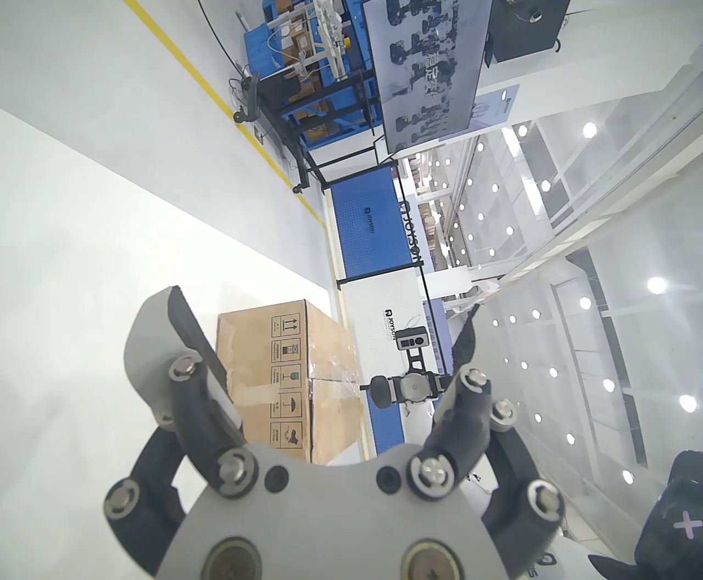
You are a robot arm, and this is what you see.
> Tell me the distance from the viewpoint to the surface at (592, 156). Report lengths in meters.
3.379 m
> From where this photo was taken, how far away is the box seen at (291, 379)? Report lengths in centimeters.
37.0 cm
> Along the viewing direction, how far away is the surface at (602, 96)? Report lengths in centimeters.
259.4 cm
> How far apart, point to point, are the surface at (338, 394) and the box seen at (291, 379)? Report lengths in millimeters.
137 mm
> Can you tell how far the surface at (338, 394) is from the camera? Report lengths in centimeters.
47.3 cm
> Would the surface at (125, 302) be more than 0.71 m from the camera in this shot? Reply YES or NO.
NO
